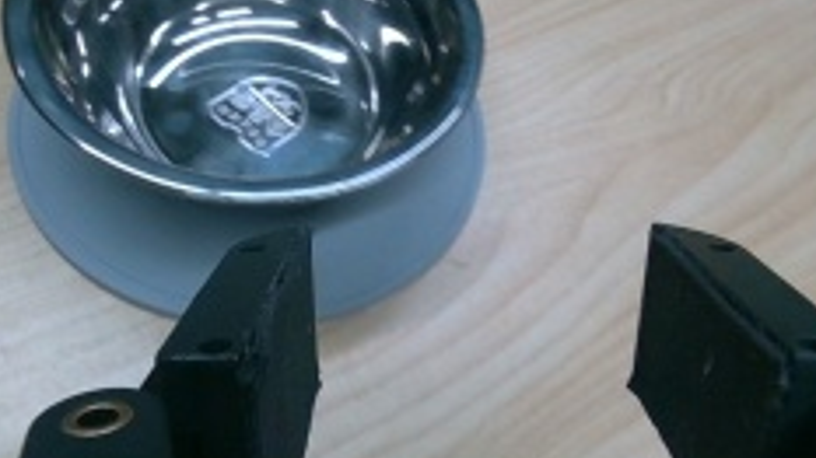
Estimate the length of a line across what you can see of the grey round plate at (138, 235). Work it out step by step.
Physical size ≈ 14.3 cm
Edges: (27, 203), (472, 213)
Size in pixels = √((472 − 27)² + (213 − 203)²) = 445 px
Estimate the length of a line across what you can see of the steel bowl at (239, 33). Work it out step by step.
Physical size ≈ 13.1 cm
Edges: (8, 50), (481, 50)
Size in pixels = 481 − 8 = 473 px
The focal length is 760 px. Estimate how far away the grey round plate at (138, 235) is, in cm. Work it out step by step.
Depth = focal length × physical size ÷ size in pixels = 760 × 14.3 ÷ 445 = 24.4 cm
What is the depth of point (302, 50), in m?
0.277
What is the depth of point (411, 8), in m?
0.254
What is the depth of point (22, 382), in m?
0.213
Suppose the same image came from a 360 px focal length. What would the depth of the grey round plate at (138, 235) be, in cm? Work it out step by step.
Depth = focal length × physical size ÷ size in pixels = 360 × 14.3 ÷ 445 = 11.6 cm
